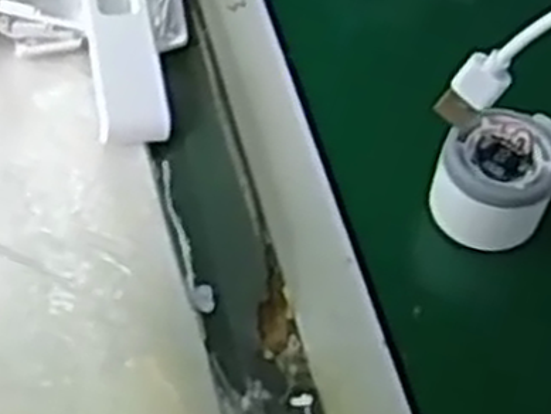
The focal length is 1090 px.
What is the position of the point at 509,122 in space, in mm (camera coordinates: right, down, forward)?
(121, -44, 579)

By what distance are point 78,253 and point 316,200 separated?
0.13 meters

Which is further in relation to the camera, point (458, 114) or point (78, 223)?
point (78, 223)

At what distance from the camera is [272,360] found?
1.759 feet

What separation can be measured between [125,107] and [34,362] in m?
0.16

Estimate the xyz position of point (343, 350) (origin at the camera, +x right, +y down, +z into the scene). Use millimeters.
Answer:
(33, 71, 548)

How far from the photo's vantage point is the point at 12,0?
0.62 metres

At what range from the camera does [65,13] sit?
2.070 ft

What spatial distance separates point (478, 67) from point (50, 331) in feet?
0.93

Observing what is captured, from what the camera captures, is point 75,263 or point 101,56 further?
point 101,56

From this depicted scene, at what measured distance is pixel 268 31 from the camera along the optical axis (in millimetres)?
668

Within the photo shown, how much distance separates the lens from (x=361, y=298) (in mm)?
571

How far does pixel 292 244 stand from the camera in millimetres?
582

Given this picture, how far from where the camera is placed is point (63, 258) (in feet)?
1.85

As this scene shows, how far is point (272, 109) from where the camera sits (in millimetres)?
639

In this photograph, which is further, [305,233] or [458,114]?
[305,233]

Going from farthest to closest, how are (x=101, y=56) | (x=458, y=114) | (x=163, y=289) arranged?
(x=101, y=56) > (x=163, y=289) > (x=458, y=114)

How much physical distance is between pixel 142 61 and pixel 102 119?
4.6 centimetres

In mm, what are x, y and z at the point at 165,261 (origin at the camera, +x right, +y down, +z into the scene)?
(-57, 28, 566)

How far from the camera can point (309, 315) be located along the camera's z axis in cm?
55.8

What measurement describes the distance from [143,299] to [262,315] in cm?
6.0

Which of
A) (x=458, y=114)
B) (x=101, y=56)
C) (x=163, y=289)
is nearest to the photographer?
(x=458, y=114)

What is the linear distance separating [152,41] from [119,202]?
0.358 feet
